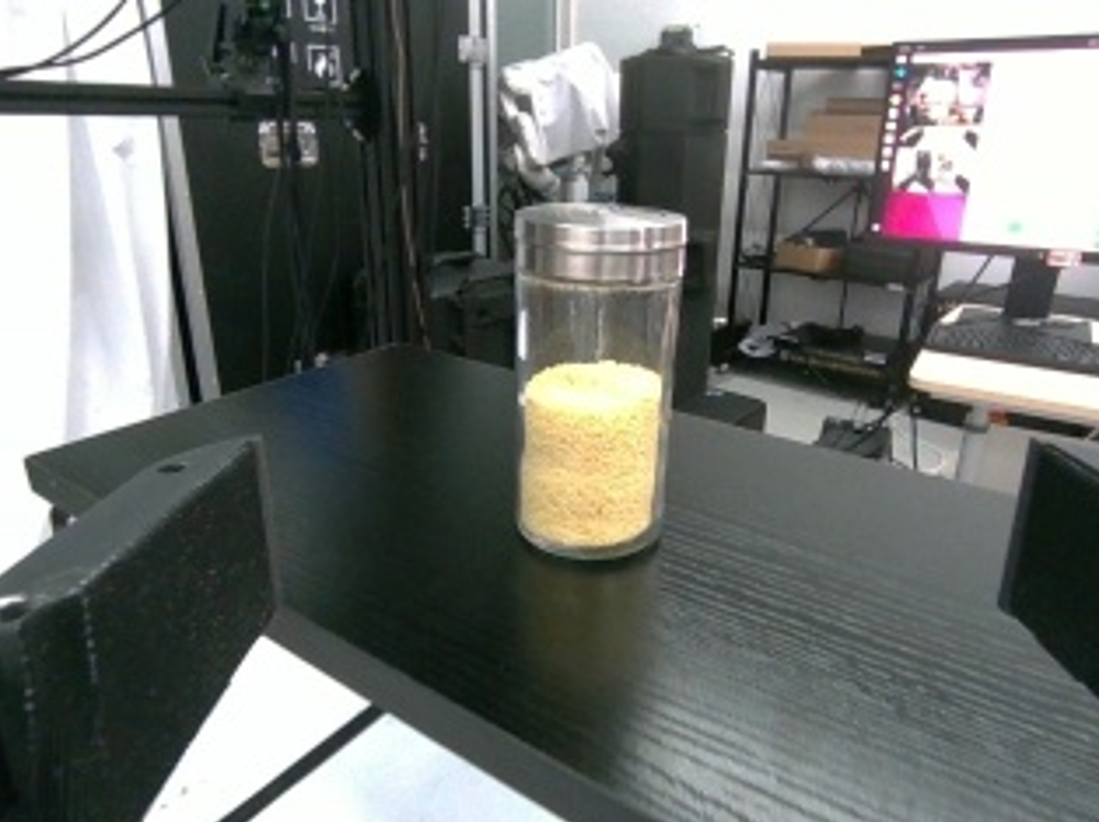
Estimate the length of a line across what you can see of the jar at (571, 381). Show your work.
True size: about 4.3 cm
Endpoints: (519, 381), (670, 381)
Apparent size = 670 - 519 = 151 px
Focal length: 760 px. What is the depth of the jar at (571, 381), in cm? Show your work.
Distance = focal length * true size / apparent size = 760 * 4.3 / 151 = 21.6 cm
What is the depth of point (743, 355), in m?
3.162
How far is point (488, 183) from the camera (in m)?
2.536
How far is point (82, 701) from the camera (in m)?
0.058
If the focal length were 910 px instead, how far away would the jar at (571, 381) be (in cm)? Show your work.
Distance = focal length * true size / apparent size = 910 * 4.3 / 151 = 25.9 cm
